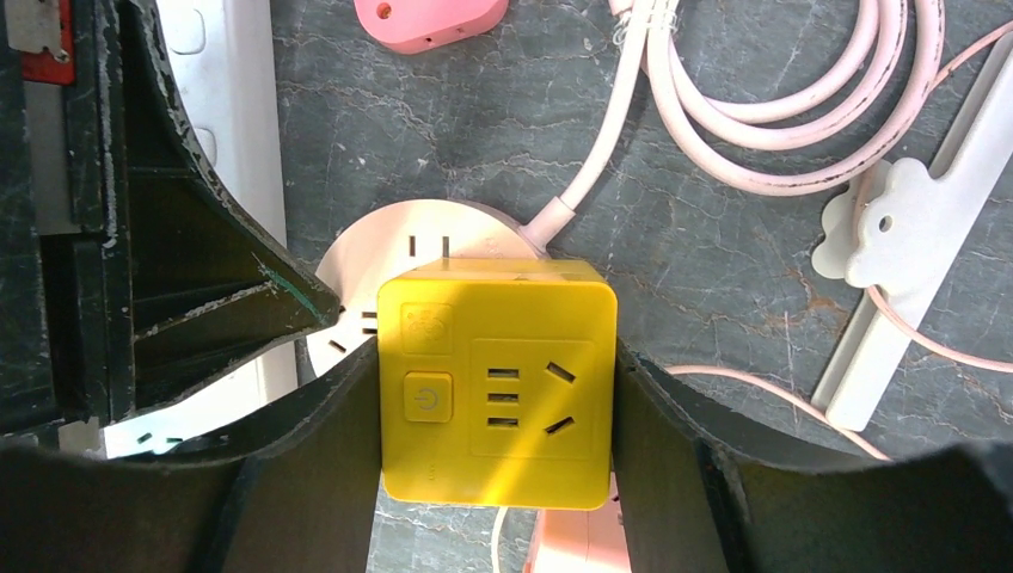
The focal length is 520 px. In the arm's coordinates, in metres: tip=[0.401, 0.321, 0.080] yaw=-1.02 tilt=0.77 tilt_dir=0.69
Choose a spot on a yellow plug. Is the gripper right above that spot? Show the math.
Yellow plug: pixel (497, 325)
Going straight down, the gripper lands at: (498, 346)
Gap right in the picture ~ 0.003 m
Gap up in the picture ~ 0.011 m
Picture right, in the arm's axes = (cos(yaw), sin(yaw)) = (cos(-1.02), sin(-1.02)) = (0.523, -0.852)
Picture up, in the arm's axes = (-sin(yaw), cos(yaw)) = (0.852, 0.523)
Move = gap right * picture right + gap up * picture up = 0.003 * (0.523, -0.852) + 0.011 * (0.852, 0.523) = (0.011, 0.003) m
Target = tip + move = (0.401, 0.321) + (0.011, 0.003) = (0.412, 0.324) m
Length of the move = sqrt(0.011**2 + 0.003**2) = 0.011 m
Lined up (within 0.02 m)? 0.011 < 0.02, so yes
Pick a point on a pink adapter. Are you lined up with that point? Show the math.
Pink adapter: pixel (419, 26)
Going straight down, the gripper lands at: (498, 346)
Gap right in the picture ~ -0.036 m
Gap up in the picture ~ 0.107 m
Picture right, in the arm's axes = (cos(yaw), sin(yaw)) = (cos(-1.02), sin(-1.02)) = (0.523, -0.852)
Picture up, in the arm's axes = (-sin(yaw), cos(yaw)) = (0.852, 0.523)
Move = gap right * picture right + gap up * picture up = -0.036 * (0.523, -0.852) + 0.107 * (0.852, 0.523) = (0.072, 0.087) m
Target = tip + move = (0.401, 0.321) + (0.072, 0.087) = (0.473, 0.408) m
Length of the move = sqrt(0.072**2 + 0.087**2) = 0.113 m
Lined up (within 0.02 m)? 0.113 >= 0.02, so no
